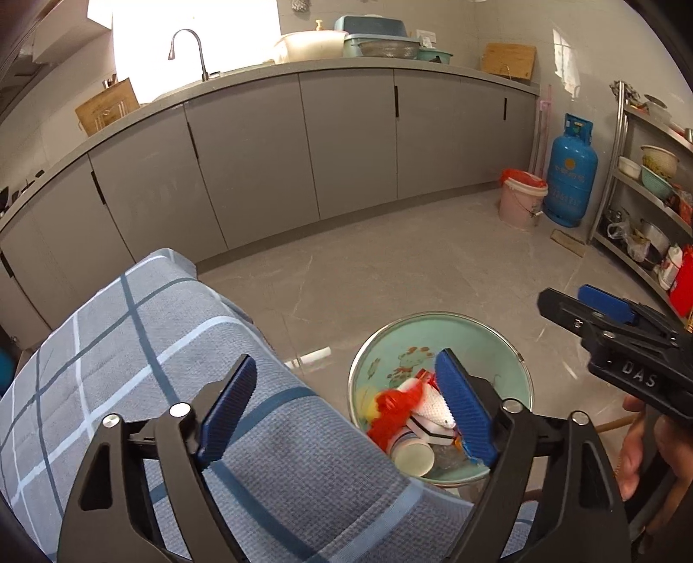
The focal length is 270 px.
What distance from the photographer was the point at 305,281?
1.016 meters

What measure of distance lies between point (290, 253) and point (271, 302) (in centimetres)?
28.1

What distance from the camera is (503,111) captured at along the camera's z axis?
112.7 cm

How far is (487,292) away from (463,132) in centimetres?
87.9

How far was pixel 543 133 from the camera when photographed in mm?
1192

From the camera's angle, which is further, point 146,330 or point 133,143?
point 133,143

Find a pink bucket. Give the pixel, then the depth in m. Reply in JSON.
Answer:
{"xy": [521, 199], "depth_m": 1.046}

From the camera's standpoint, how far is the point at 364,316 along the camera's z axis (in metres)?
0.868

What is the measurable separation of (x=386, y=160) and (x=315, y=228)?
0.453 metres

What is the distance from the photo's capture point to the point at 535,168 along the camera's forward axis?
1.369 meters

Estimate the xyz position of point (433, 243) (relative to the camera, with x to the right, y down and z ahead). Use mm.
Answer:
(395, -178, 1122)

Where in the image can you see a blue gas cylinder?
(569, 171)

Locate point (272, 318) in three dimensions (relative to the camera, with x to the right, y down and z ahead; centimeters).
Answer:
(-24.3, 11.7, 89.6)

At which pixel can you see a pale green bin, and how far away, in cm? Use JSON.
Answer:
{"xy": [450, 338], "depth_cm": 34.8}

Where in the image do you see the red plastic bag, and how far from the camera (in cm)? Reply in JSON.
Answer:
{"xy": [389, 412], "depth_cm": 31.0}

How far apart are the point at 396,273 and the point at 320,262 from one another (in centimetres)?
31.4

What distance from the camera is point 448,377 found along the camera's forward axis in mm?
98

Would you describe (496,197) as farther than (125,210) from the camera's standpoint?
Yes

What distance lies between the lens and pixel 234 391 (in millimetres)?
90

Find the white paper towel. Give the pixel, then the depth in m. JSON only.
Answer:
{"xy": [435, 405], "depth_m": 0.305}

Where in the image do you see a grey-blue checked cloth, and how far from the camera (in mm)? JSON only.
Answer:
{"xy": [130, 338], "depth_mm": 211}

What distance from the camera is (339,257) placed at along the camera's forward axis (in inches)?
43.40

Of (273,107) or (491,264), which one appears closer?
(273,107)
